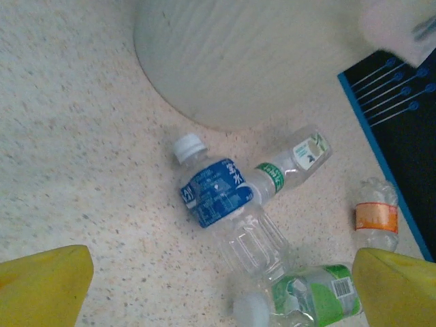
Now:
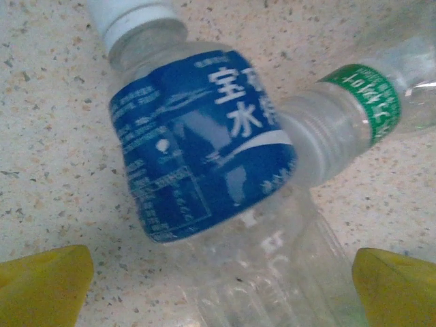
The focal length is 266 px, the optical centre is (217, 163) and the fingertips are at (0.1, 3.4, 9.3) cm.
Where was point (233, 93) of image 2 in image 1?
[233, 171]
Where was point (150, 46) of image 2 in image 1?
[198, 157]
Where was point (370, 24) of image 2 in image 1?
[268, 144]
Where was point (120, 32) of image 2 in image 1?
[188, 154]
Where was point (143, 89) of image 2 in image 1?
[207, 171]
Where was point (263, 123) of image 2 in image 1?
[242, 180]
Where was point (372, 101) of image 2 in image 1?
[274, 175]
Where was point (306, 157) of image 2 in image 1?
[256, 193]
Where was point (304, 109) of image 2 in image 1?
[251, 178]
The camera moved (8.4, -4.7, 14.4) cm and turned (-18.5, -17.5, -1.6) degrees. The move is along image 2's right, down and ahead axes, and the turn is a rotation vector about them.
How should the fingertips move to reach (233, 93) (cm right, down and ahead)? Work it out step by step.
Same point in image 1: (233, 171)
Lens distortion: small
Without the rotation = (233, 171) rotated by (18.5, 17.5, 1.6) degrees = (323, 81)
Parallax in x = 323 - 233 = 90 px
Pixels from centre = 323 - 217 = 106 px
Depth = (focal length * move right - pixels from centre * move ahead) / parallax = (266 * 8.4 - 106 * 14.4) / 90 = (2234.4 - 1526.4) / 90 = 708 / 90 = 7.9 cm
Right of the camera = (x - centre x) * depth / focal length = (233 - 217) * 7.9 / 266 = 0.5 cm
Down from the camera = (y - centre y) * depth / focal length = (93 - 163) * 7.9 / 266 = -2.1 cm
From the fingertips = (right, down, depth) - fingertips = (0.5, -2.1, 7.9) - (0.1, 3.4, 9.3) = (0.4, -5.5, -1.4) cm
If I closed now, would that point be between the fingertips? no
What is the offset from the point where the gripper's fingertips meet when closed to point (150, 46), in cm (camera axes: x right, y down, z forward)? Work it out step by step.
Same point in image 1: (198, 157)
Lens distortion: small
Without the rotation = (198, 157) rotated by (18.5, 17.5, 1.6) degrees = (284, 66)
Parallax in x = 284 - 150 = 134 px
Pixels from centre = 284 - 217 = 67 px
Depth = (focal length * move right - pixels from centre * move ahead) / parallax = (266 * 8.4 - 67 * 14.4) / 134 = (2234.4 - 964.8) / 134 = 1269.6 / 134 = 9.5 cm
Right of the camera = (x - centre x) * depth / focal length = (150 - 217) * 9.5 / 266 = -2.4 cm
Down from the camera = (y - centre y) * depth / focal length = (46 - 163) * 9.5 / 266 = -4.2 cm
From the fingertips = (right, down, depth) - fingertips = (-2.4, -4.2, 9.5) - (0.1, 3.4, 9.3) = (-2.5, -7.6, 0.2) cm
If I closed now, would that point be between the fingertips? no
